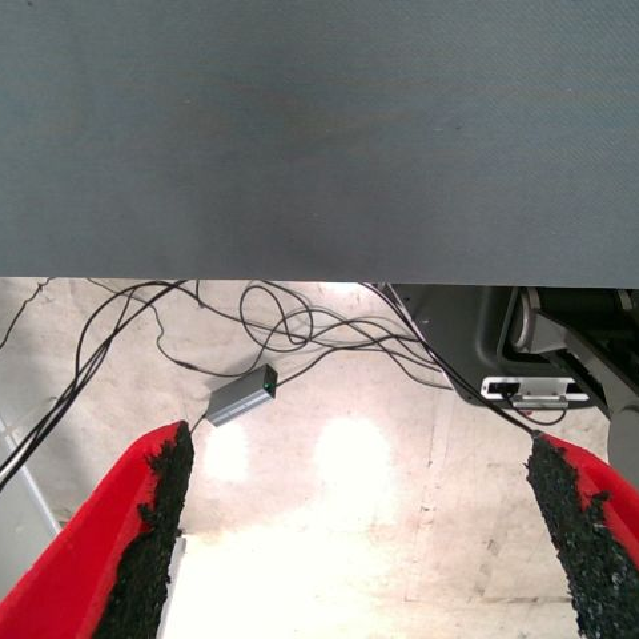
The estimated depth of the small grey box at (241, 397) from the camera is 136.5 cm.
